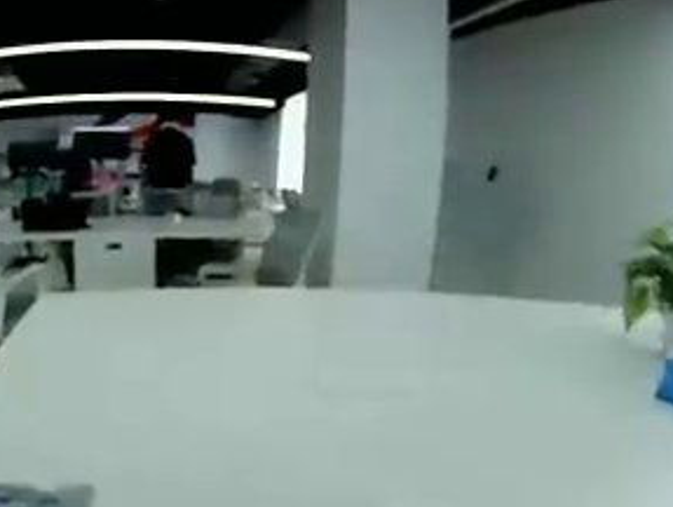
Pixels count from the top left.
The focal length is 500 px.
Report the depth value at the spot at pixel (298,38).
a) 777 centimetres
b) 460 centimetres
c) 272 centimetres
b
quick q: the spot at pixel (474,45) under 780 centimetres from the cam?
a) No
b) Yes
b
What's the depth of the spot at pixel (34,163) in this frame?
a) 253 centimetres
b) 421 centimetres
b
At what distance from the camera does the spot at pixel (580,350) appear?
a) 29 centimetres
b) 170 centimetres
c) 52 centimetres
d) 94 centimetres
d
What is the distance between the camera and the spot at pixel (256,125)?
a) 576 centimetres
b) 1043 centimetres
a
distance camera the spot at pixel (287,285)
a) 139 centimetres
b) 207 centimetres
b
